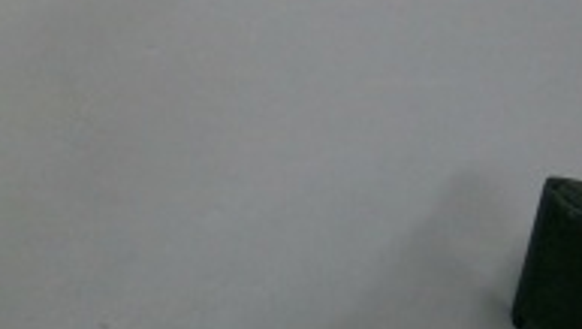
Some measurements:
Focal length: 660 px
camera-to-point at <206, 1> distance - 12 centimetres
the point at <88, 67> camera distance - 11 centimetres
the point at <345, 239> distance from lens - 11 centimetres
the point at <37, 76> depth (from camera) - 11 centimetres
the point at <233, 303> depth - 10 centimetres
